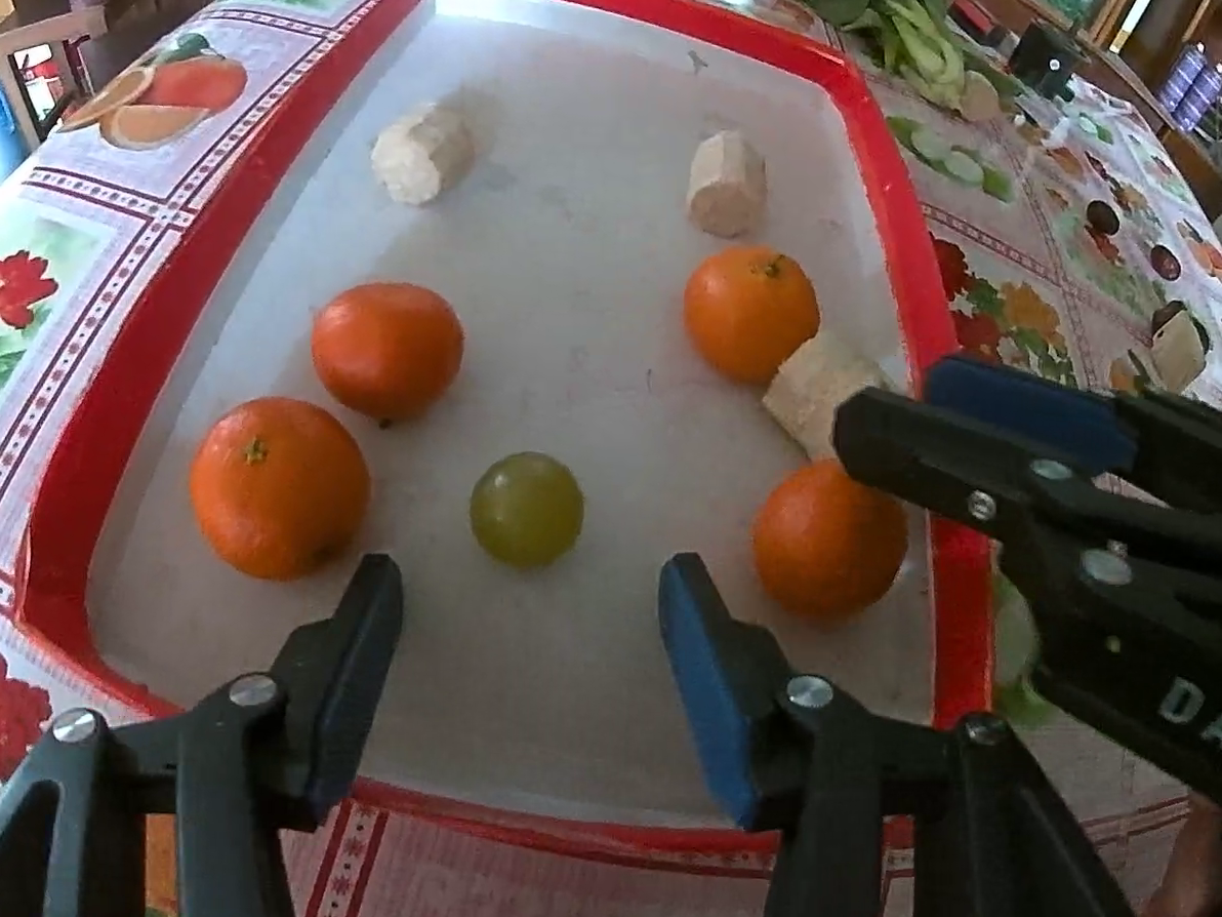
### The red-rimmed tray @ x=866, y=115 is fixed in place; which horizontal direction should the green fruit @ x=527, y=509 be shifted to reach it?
right

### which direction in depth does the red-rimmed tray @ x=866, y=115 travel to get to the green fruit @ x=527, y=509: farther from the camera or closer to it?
closer

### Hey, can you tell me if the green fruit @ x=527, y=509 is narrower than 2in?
yes

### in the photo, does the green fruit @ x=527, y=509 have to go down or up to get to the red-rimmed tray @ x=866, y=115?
up

